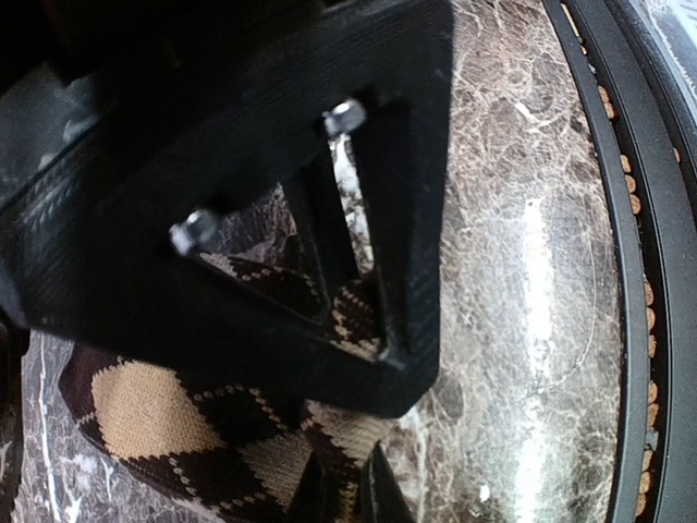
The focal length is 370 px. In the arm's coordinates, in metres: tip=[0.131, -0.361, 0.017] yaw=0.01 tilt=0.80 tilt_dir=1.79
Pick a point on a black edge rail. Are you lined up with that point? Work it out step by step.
Black edge rail: at (635, 378)
Where the gripper would land, going straight down: (355, 452)
Gap right in the picture: about 0.089 m
Gap up in the picture: about 0.012 m
Picture right, in the arm's axes = (cos(yaw), sin(yaw)) = (cos(0.01), sin(0.01)) = (1.000, 0.010)
Picture up, in the arm's axes = (-sin(yaw), cos(yaw)) = (-0.010, 1.000)
Move = gap right * picture right + gap up * picture up = 0.089 * (1.000, 0.010) + 0.012 * (-0.010, 1.000) = (0.089, 0.013) m
Target = tip + move = (0.131, -0.361) + (0.089, 0.013) = (0.220, -0.348) m
Length of the move = sqrt(0.089^2 + 0.013^2) = 0.090 m
Lined up (within 0.02 m)? 0.090 >= 0.02, so no
